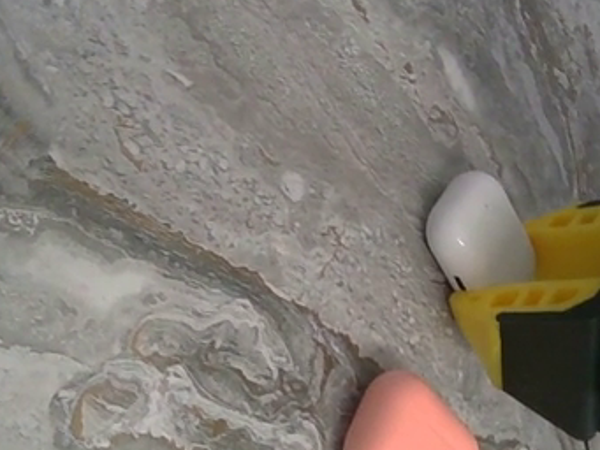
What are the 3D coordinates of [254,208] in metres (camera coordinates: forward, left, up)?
(0.227, 0.015, 0.005)

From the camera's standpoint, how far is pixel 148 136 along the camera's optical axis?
0.202m

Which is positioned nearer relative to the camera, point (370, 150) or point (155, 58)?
point (155, 58)

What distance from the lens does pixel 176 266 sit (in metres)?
0.204

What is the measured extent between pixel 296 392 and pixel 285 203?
64 millimetres

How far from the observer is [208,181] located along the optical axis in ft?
0.705

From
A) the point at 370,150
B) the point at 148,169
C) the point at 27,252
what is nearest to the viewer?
the point at 27,252

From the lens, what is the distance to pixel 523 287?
10.45 inches

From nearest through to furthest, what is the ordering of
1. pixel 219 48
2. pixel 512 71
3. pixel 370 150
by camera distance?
pixel 219 48, pixel 370 150, pixel 512 71

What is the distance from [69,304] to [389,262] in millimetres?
130

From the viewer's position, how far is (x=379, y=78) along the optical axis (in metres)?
0.276

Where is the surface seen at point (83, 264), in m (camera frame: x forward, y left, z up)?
(0.184, 0.059, -0.011)

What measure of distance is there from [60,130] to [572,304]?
175mm

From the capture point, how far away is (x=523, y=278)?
293 mm

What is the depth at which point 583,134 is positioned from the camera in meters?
0.388

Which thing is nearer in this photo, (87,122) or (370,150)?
(87,122)

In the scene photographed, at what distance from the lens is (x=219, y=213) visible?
21.7 centimetres

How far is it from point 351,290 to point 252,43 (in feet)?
0.307

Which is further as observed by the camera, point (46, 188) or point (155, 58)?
point (155, 58)

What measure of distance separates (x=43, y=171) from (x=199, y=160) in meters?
0.050

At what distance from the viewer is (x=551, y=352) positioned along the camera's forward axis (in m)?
0.244

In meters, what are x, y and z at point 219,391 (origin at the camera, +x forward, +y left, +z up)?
(0.209, 0.025, -0.051)
